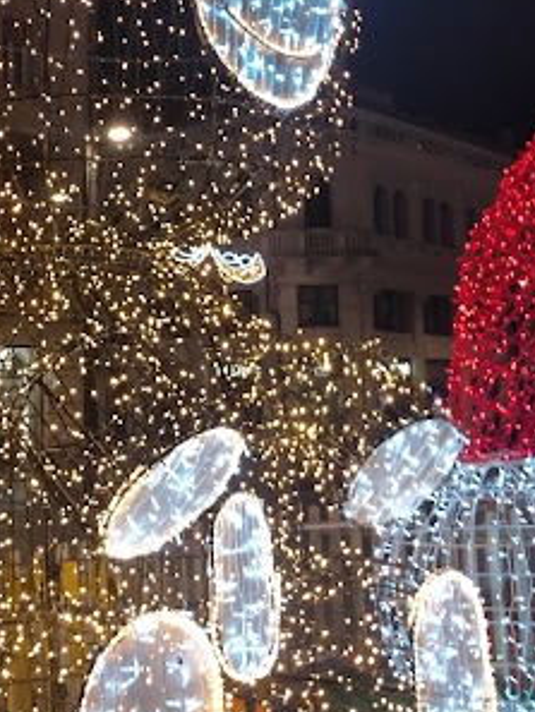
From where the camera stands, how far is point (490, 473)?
276 inches

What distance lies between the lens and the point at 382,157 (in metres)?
33.6

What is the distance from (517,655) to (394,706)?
38.6 inches

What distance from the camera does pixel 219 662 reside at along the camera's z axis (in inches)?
142

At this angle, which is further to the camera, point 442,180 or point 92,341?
point 442,180

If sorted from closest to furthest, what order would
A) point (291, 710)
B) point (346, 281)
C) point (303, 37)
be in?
1. point (303, 37)
2. point (291, 710)
3. point (346, 281)

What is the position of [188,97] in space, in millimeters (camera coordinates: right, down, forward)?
(-265, -869, 3736)

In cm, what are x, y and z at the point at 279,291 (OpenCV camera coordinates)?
(34, -184, 3170)

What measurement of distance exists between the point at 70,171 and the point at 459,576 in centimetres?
211

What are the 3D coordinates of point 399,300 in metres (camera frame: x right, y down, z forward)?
(4.00, -1.69, 34.11)

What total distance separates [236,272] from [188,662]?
6.56ft

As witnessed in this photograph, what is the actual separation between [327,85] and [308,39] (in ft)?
1.34

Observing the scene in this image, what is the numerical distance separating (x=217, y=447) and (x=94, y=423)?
3.99ft

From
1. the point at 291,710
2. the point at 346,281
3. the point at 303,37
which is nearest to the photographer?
the point at 303,37

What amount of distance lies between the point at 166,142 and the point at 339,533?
4141mm

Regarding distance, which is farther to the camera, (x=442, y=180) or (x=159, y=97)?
(x=442, y=180)

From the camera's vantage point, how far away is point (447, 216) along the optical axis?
119ft

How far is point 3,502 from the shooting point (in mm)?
4372

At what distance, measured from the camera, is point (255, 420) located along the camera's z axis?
4.42 m

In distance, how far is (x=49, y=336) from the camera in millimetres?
3973

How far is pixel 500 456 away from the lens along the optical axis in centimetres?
646

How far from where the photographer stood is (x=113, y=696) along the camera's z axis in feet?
10.5
